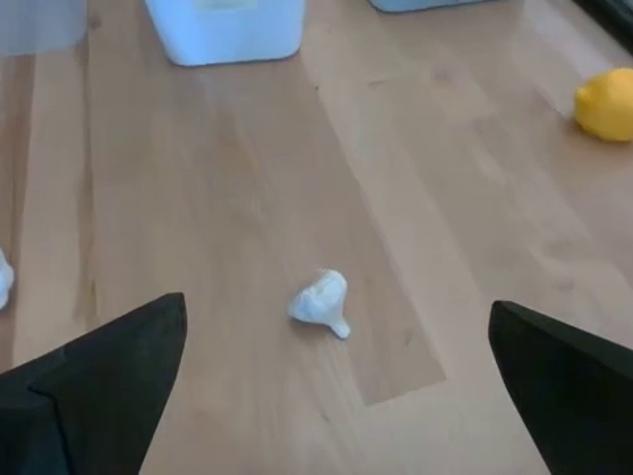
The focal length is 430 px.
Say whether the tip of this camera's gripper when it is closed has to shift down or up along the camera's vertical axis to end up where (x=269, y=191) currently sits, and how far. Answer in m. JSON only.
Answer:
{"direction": "up", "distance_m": 0.052}

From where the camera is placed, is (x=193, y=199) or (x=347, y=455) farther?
(x=193, y=199)

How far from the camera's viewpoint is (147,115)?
0.34m

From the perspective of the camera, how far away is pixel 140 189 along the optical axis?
0.31 metres

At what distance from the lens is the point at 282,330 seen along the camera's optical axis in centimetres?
25.3

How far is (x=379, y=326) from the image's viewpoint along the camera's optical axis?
10.08 inches

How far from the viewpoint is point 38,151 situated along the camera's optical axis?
0.32 metres

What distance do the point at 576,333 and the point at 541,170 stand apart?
0.27 meters

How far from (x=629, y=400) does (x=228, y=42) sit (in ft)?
1.22

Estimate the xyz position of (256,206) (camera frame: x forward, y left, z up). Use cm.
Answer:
(30.0, 4.2, 2.2)

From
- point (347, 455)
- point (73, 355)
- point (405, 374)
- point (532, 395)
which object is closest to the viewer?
point (73, 355)

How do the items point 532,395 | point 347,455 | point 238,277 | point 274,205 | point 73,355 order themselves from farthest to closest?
1. point 274,205
2. point 238,277
3. point 347,455
4. point 532,395
5. point 73,355

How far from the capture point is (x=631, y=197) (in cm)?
31.5

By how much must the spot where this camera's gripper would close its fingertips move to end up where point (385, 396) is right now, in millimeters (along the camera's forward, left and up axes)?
(125, -30, -68)

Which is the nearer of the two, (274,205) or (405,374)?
(405,374)

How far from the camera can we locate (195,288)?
26.5 cm

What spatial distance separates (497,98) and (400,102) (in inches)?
3.33

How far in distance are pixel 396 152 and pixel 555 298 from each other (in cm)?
14.9

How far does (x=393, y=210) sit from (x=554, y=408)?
0.22 meters

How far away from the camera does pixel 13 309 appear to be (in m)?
0.25

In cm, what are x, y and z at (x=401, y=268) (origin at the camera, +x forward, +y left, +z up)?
(27.8, -5.4, -2.0)

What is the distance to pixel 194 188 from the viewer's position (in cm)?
30.7

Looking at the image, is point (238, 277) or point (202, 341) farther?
point (238, 277)

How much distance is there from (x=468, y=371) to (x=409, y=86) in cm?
24.4

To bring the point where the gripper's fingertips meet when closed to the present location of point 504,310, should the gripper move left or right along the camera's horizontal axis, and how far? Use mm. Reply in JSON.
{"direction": "right", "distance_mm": 37}

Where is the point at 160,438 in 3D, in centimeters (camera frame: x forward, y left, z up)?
(21.9, 8.2, -10.5)

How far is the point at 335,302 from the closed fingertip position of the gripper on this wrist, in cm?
12.7
